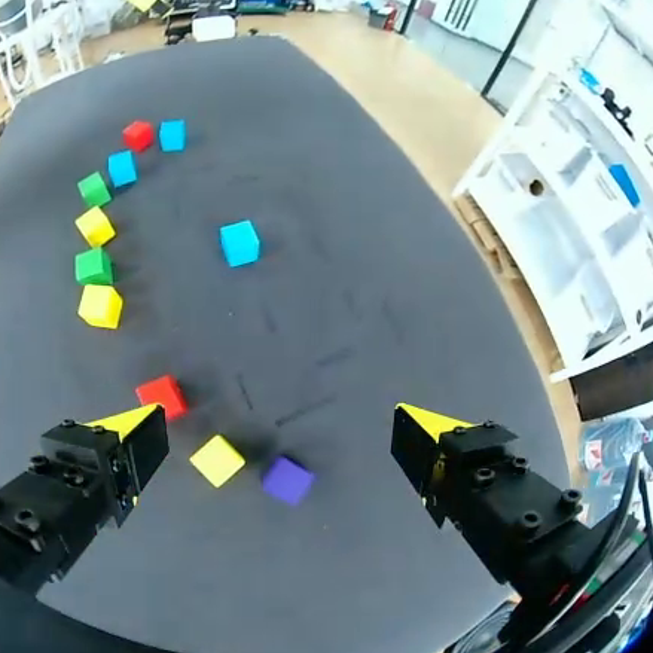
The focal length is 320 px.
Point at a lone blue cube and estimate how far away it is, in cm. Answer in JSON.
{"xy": [238, 243], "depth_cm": 28.8}
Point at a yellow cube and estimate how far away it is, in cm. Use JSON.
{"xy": [217, 460], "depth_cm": 20.8}
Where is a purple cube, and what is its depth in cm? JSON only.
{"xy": [289, 476], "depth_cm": 20.9}
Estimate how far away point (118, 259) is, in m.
0.294
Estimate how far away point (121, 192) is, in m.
0.330
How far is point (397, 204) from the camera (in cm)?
37.9
